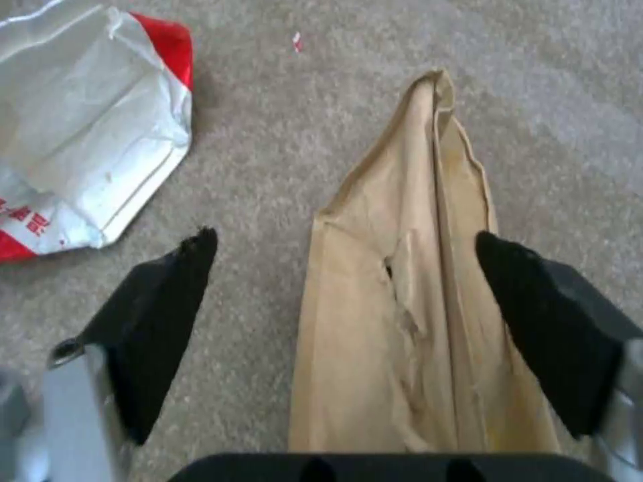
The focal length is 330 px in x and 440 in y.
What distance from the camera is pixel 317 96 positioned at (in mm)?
228

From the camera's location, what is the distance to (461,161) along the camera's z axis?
204 millimetres

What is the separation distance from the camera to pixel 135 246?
0.585 feet

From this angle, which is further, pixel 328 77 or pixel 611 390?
pixel 328 77

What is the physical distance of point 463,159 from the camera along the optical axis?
205 mm

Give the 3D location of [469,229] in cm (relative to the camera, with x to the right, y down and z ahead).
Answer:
(8.2, -0.6, 18.3)

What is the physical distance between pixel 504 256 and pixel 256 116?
16.6 cm

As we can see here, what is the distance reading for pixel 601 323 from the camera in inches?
3.03

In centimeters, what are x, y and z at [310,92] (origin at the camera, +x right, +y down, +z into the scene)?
(-0.8, -7.9, 22.9)

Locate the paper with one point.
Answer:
(402, 301)

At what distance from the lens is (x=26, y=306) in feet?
0.536

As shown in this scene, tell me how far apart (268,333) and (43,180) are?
4.78 inches

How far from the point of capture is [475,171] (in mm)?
204

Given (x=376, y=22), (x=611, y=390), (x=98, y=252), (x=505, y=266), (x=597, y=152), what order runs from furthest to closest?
(x=376, y=22) → (x=597, y=152) → (x=98, y=252) → (x=505, y=266) → (x=611, y=390)

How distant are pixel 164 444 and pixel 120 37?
0.144m

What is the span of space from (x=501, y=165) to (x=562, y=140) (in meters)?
0.051

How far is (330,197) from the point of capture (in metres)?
0.195

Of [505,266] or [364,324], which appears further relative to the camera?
[364,324]
